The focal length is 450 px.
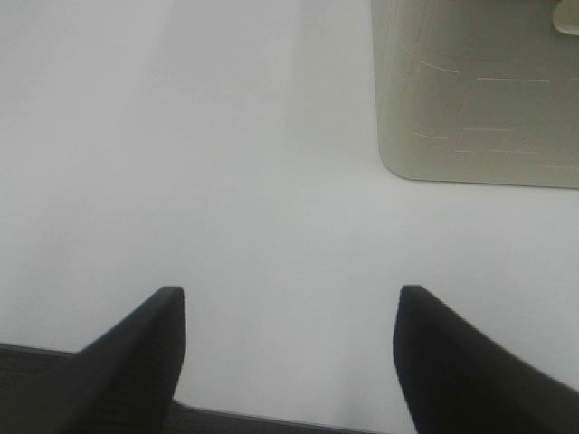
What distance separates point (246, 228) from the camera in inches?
14.93

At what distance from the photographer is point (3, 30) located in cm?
52.0

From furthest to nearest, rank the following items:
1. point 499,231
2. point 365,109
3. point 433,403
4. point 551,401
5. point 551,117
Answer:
point 365,109 → point 499,231 → point 551,117 → point 433,403 → point 551,401

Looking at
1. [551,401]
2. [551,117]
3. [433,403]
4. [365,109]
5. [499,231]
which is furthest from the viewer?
[365,109]

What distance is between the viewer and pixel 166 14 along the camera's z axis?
538 millimetres

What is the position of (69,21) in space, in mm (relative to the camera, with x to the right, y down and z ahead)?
(-255, -209, 529)

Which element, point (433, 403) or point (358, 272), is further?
point (358, 272)

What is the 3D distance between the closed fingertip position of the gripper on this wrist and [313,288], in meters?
0.233

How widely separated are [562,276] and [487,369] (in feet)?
1.091

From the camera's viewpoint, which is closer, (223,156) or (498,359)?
(498,359)

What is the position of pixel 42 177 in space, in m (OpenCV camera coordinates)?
(-0.220, -0.021, 0.407)

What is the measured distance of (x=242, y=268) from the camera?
0.359 metres

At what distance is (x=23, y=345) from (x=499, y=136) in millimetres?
382

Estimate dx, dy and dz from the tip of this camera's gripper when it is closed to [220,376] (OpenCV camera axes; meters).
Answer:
(-0.048, 0.090, 0.194)

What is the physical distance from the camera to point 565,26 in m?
0.260

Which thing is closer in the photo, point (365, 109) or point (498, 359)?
point (498, 359)

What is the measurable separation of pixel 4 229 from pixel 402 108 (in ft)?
1.101

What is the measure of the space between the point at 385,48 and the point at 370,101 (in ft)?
0.261

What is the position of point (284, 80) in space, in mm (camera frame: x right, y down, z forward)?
(-5, -129, 479)

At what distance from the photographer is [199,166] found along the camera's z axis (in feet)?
1.360

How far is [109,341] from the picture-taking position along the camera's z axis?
8.9cm

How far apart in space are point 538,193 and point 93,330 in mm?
382

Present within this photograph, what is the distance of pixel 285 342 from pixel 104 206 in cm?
19.4

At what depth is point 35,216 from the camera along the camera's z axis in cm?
38.4

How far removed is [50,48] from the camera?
1.649 ft

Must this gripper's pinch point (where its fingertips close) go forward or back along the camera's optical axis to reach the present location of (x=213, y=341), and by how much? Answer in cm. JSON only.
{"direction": "forward", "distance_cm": 20.7}

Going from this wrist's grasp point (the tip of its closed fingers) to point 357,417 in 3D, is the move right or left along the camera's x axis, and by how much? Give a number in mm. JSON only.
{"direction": "right", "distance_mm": 45}
